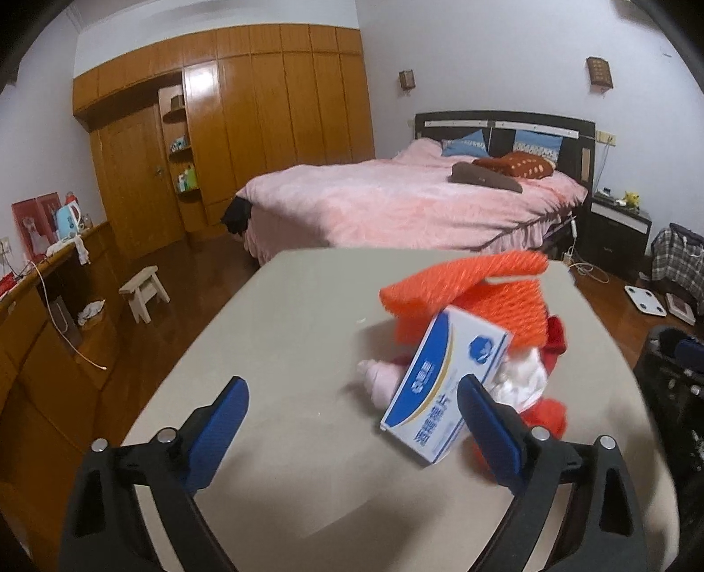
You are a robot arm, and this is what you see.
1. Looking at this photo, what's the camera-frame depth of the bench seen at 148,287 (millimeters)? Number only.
1389
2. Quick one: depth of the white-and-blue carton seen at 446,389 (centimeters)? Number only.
16.2
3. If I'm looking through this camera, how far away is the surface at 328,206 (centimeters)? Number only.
70.8
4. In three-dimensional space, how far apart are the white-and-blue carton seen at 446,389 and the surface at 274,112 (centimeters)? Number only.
322.2
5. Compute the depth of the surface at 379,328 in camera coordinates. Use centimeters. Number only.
31.5
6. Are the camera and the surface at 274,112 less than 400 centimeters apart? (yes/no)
Yes
